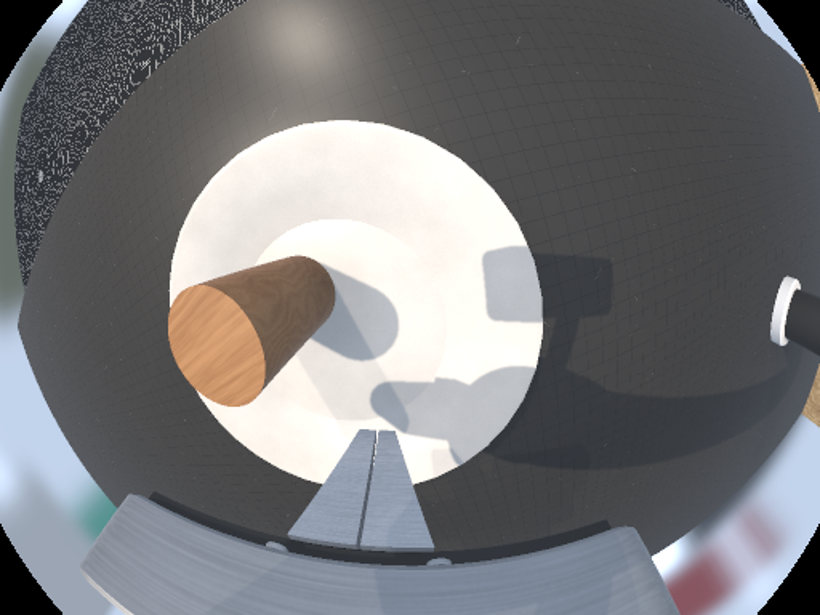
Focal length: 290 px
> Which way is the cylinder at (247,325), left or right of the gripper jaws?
Left
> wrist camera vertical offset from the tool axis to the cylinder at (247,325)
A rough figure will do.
Up 0.04 meters
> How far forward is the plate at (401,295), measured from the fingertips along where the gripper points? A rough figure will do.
Around 0.07 meters
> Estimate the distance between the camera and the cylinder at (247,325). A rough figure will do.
Around 0.07 meters
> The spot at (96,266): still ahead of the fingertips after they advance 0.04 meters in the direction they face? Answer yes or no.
Yes
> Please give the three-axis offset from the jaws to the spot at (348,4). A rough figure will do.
Left 0.03 meters, up 0.22 meters and forward 0.08 meters
